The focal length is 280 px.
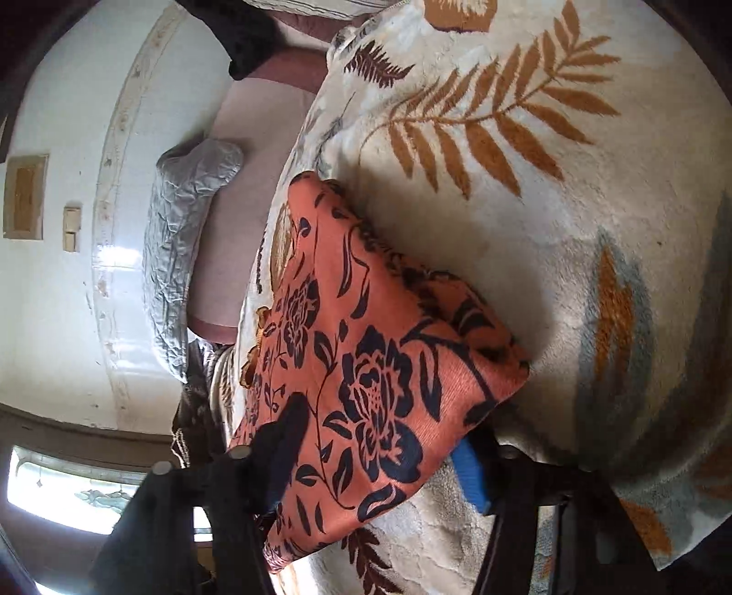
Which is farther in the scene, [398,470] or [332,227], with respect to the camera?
[332,227]

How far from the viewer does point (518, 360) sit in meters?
0.078

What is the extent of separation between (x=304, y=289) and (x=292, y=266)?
6.4cm

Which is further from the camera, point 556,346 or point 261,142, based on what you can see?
point 261,142

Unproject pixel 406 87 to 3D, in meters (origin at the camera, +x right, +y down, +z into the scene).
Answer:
(0.029, -0.193, 0.170)

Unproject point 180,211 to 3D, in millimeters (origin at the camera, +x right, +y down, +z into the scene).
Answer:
(-398, -233, 457)

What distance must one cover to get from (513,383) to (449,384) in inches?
0.74

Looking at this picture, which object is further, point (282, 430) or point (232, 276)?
point (232, 276)

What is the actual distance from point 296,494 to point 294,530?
0.041 m

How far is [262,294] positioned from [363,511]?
1.300 ft

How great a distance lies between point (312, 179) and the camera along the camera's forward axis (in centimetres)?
20.3

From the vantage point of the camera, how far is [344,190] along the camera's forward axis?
0.216 m

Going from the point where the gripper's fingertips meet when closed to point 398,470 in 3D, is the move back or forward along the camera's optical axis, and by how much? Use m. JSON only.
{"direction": "back", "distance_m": 0.031}

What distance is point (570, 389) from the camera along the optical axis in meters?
0.072

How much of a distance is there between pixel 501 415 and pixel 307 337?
0.138 metres

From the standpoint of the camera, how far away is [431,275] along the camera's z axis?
0.372 ft

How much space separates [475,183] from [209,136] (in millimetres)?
668

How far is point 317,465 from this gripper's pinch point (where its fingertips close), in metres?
0.072

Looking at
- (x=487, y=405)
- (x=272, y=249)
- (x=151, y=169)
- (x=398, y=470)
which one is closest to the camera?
(x=487, y=405)

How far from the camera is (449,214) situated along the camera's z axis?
0.119m

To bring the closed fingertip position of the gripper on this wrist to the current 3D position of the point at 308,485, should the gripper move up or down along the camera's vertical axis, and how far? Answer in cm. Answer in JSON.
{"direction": "down", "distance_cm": 7.6}

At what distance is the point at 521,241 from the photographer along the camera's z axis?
90 millimetres

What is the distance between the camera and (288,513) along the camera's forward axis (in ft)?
0.636

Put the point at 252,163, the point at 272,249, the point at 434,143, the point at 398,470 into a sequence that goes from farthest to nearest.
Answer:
the point at 252,163 → the point at 272,249 → the point at 434,143 → the point at 398,470

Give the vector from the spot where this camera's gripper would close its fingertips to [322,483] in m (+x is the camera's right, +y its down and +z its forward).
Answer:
(-0.032, 0.064, 0.025)

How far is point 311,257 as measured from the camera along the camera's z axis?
0.695ft

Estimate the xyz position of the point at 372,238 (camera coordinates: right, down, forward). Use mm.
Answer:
(1, -40, 132)
